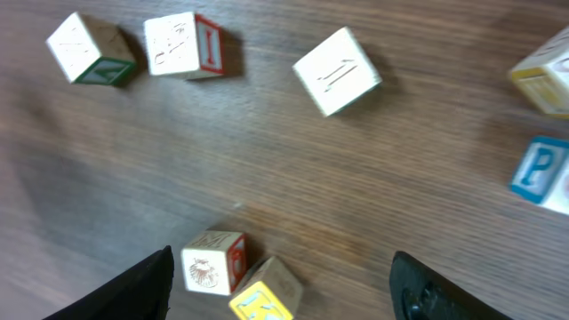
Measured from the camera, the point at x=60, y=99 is 8.7 in away.
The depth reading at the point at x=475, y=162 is 6.1 in.
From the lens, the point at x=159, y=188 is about 8.3 in away.
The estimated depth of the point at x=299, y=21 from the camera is 6.5 in.
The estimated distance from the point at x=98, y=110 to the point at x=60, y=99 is 1.4 in.
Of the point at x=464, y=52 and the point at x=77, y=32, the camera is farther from the point at x=77, y=32.
